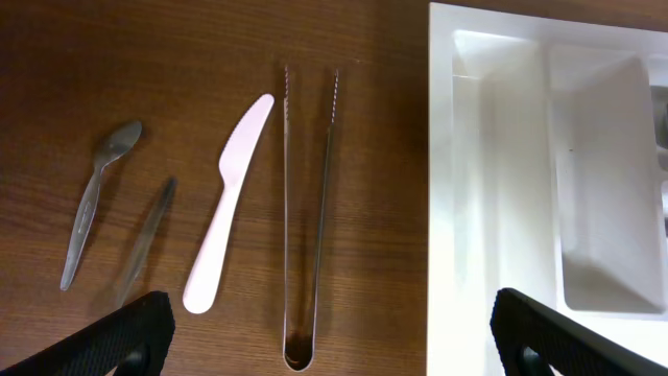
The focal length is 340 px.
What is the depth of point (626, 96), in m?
0.267
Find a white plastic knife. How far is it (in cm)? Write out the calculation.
Pixel: (200, 291)
Opposite edges: (192, 311), (255, 101)
Span in pixels = √((255 − 192)² + (311 − 101)²) = 219 px
True span ≈ 16.4 cm
Distance from the camera = focal length × true span / span in pixels = 340 × 16.4 / 219 = 25.5 cm
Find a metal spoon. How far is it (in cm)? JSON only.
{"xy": [117, 145], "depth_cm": 25.4}
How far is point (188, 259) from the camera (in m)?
0.247
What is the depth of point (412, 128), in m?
0.285
